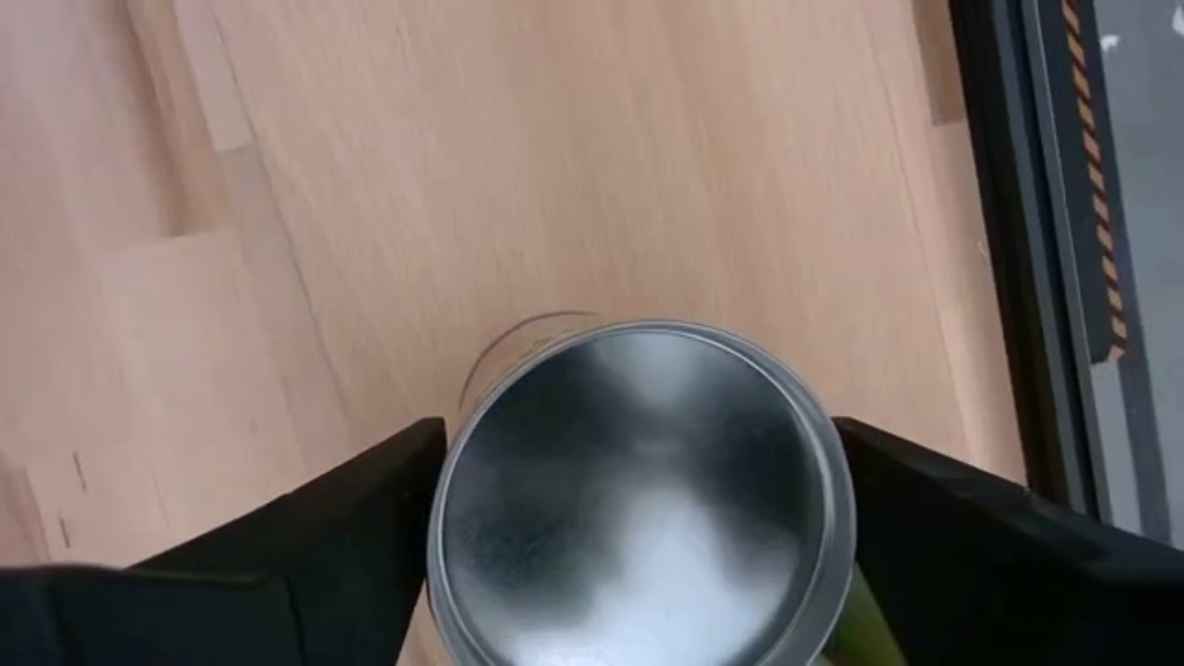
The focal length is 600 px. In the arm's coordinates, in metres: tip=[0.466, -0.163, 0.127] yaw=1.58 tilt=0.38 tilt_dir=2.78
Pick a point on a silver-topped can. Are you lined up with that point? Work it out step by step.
Silver-topped can: at (644, 498)
Spot straight below the gripper: (645, 439)
Gap right in the image ≈ -0.003 m
Gap up in the image ≈ -0.008 m
Image right, in the arm's axes = (cos(yaw), sin(yaw)) = (cos(1.58), sin(1.58)) = (-0.009, 1.000)
Image up, in the arm's axes = (-sin(yaw), cos(yaw)) = (-1.000, -0.009)
Move = gap right × image right + gap up × image up = -0.003 × (-0.009, 1.000) + (-0.008) × (-1.000, -0.009) = (0.008, -0.003) m
Goal = tip + move = (0.466, -0.163) + (0.008, -0.003) = (0.474, -0.166) m
Length of the move = √(0.008² + (-0.003)²) = 0.009 m
Lined up (within 0.02 m)? 0.009 < 0.02, so yes
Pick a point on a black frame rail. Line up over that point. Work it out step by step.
Black frame rail: at (1036, 241)
Spot straight below the gripper: (645, 439)
Gap right in the image ≈ 0.189 m
Gap up in the image ≈ 0.057 m
Image right, in the arm's axes = (cos(yaw), sin(yaw)) = (cos(1.58), sin(1.58)) = (-0.009, 1.000)
Image up, in the arm's axes = (-sin(yaw), cos(yaw)) = (-1.000, -0.009)
Move = gap right × image right + gap up × image up = 0.189 × (-0.009, 1.000) + 0.057 × (-1.000, -0.009) = (-0.059, 0.188) m
Goal = tip + move = (0.466, -0.163) + (-0.059, 0.188) = (0.407, 0.025) m
Length of the move = √((-0.059)² + 0.188²) = 0.197 m
Lined up to begin with (within 0.02 m)? 0.197 ≥ 0.02, so no
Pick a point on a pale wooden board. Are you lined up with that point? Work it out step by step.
Pale wooden board: at (554, 167)
Spot straight below the gripper: (645, 439)
Gap right in the image ≈ -0.010 m
Gap up in the image ≈ 0.070 m
Image right, in the arm's axes = (cos(yaw), sin(yaw)) = (cos(1.58), sin(1.58)) = (-0.009, 1.000)
Image up, in the arm's axes = (-sin(yaw), cos(yaw)) = (-1.000, -0.009)
Move = gap right × image right + gap up × image up = -0.010 × (-0.009, 1.000) + 0.070 × (-1.000, -0.009) = (-0.070, -0.011) m
Goal = tip + move = (0.466, -0.163) + (-0.070, -0.011) = (0.396, -0.174) m
Length of the move = √((-0.070)² + (-0.011)²) = 0.071 m
Lined up (within 0.02 m)? 0.071 ≥ 0.02, so no
